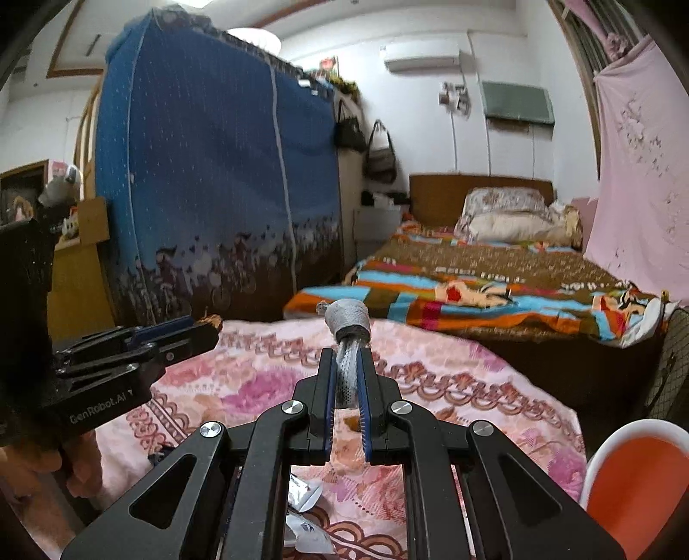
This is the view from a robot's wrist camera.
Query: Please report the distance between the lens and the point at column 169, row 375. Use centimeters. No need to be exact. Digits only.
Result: 27
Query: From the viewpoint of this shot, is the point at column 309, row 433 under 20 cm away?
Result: yes
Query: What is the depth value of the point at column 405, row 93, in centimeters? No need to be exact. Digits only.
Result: 207
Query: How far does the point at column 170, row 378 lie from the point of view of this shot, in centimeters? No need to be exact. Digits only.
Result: 26
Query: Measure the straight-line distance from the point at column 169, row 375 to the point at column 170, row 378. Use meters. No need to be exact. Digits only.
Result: 0.01
